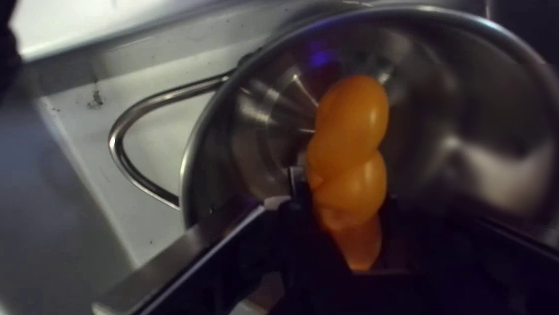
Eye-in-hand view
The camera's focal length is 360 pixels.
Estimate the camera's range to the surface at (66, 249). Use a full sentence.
The surface at (66, 249) appears at a camera distance of 7.1 inches.
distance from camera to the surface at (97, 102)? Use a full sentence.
The surface at (97, 102) has a depth from the camera of 6.8 inches.
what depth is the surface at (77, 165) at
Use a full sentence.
The camera is separated from the surface at (77, 165) by 7.4 inches.
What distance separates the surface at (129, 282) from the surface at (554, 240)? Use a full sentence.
From the surface at (129, 282) to the surface at (554, 240) it is 4.8 inches.
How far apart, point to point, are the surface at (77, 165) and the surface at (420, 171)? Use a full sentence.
The estimated distance from the surface at (420, 171) to the surface at (77, 165) is 6.7 inches.
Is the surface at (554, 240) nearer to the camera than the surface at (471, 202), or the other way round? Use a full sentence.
Checking the surface at (471, 202) against the surface at (554, 240), the one with less depth is the surface at (554, 240).
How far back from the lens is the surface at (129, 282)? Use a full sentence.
Seen from the camera, the surface at (129, 282) lies at a depth of 3.5 inches.
